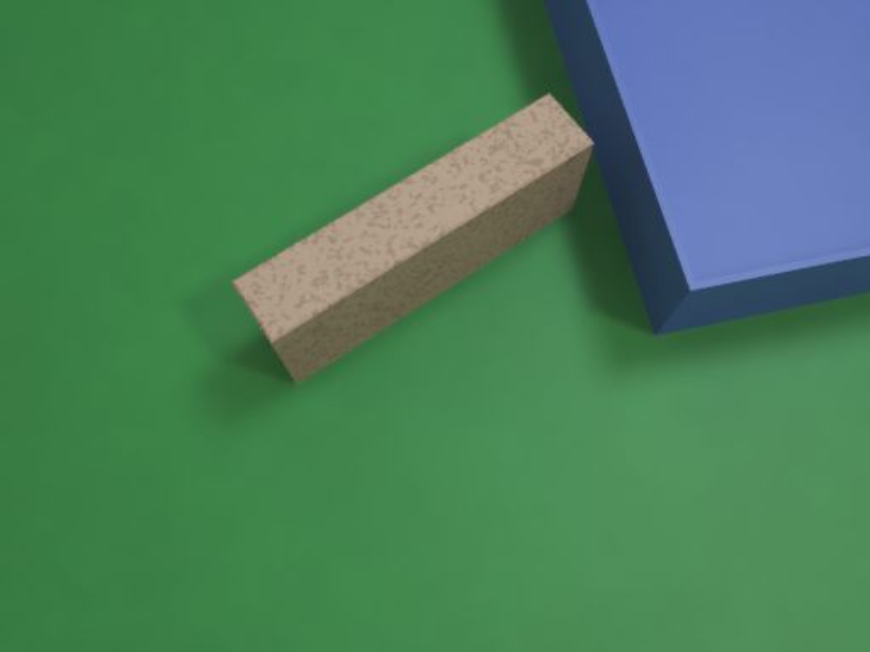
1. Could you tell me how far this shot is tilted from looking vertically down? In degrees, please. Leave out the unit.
21
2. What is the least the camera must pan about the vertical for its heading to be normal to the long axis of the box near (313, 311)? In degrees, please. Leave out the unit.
35
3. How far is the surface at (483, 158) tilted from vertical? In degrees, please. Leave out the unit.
90
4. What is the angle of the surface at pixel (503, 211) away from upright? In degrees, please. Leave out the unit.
0
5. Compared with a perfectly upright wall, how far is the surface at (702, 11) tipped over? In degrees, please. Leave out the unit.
90
